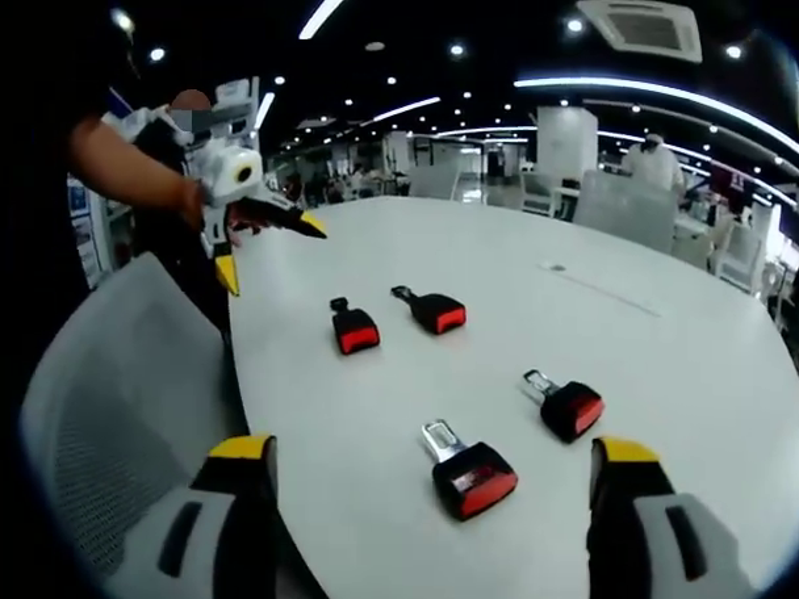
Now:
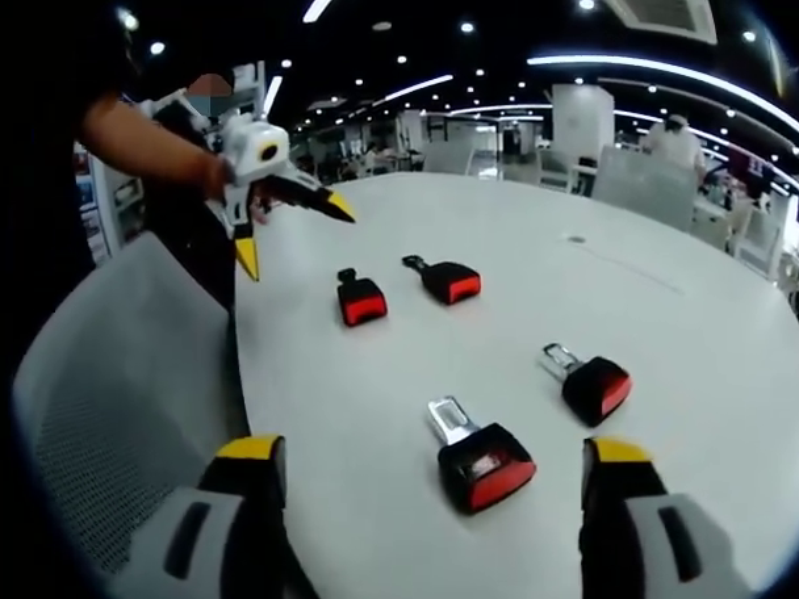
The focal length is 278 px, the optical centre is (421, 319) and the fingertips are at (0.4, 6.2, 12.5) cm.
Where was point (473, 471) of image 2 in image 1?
[464, 484]
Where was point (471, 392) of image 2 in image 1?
[458, 414]
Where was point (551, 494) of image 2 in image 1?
[534, 503]
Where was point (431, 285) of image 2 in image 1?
[420, 316]
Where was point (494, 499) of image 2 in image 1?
[483, 507]
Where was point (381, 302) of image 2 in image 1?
[374, 332]
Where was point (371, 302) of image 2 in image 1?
[364, 332]
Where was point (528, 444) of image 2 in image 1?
[511, 459]
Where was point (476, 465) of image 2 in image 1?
[466, 478]
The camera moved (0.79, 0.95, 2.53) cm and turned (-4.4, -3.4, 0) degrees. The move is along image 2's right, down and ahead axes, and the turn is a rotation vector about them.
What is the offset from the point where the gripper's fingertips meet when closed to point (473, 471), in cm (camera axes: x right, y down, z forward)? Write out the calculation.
Same point in image 1: (464, 484)
Lens distortion: too large to triangulate
Depth ~ 13.8 cm
Right of the camera ~ 2.9 cm
Down from the camera ~ 8.6 cm
Offset = (right, down, depth) - fingertips = (2.9, 8.6, 13.8) - (0.4, 6.2, 12.5) = (2.5, 2.4, 1.3) cm
If I closed now, would that point be between the fingertips? no
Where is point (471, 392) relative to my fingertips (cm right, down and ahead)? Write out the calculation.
Same point in image 1: (458, 414)
Lens distortion: small
Corrected for the turn = (458, 414) rotated by (4.4, 3.4, 0) degrees = (474, 392)
Disparity in x = 474 - 471 = 3 px, too small to triangulate
Depth ~ 22.1 cm
Right of the camera ~ 4.0 cm
Down from the camera ~ 6.0 cm
Offset = (right, down, depth) - fingertips = (4.0, 6.0, 22.1) - (0.4, 6.2, 12.5) = (3.6, -0.2, 9.6) cm
If I closed now, would that point be between the fingertips? no
